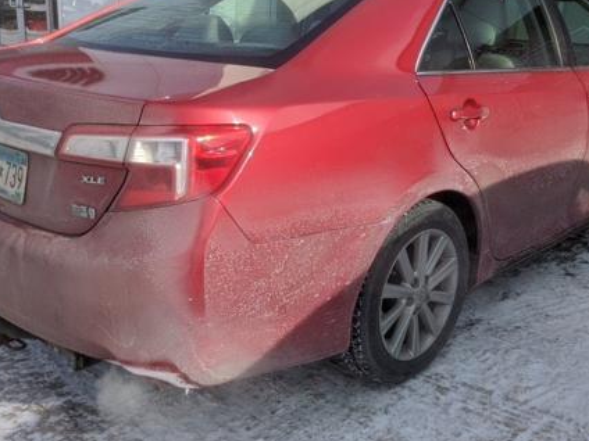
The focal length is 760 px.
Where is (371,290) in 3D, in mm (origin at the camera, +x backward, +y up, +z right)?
(-2641, -245, 270)

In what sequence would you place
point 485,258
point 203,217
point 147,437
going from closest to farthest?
1. point 203,217
2. point 147,437
3. point 485,258

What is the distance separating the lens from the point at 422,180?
8.78 feet

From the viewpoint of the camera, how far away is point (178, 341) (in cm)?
218

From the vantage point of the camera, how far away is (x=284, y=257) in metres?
2.30

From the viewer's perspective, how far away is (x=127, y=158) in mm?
2124

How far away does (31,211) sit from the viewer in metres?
2.38

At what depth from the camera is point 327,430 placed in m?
2.65

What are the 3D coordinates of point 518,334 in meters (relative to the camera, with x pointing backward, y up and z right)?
(-3.36, -0.52, 1.01)

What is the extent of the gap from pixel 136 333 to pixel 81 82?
0.78m

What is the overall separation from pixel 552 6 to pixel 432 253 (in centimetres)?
149

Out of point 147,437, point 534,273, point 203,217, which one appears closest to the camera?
point 203,217

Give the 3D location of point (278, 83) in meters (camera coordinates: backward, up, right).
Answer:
(-2.34, 0.42, -0.05)

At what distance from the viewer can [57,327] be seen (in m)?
2.33

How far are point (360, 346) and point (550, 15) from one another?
6.25ft

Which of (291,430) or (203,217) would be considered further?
(291,430)

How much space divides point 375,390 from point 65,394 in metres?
1.16

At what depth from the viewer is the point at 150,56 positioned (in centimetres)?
265

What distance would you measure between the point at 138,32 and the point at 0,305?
3.80 feet

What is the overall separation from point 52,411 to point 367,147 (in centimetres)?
147

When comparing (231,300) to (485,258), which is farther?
(485,258)

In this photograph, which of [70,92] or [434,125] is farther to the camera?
[434,125]

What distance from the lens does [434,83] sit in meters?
2.76
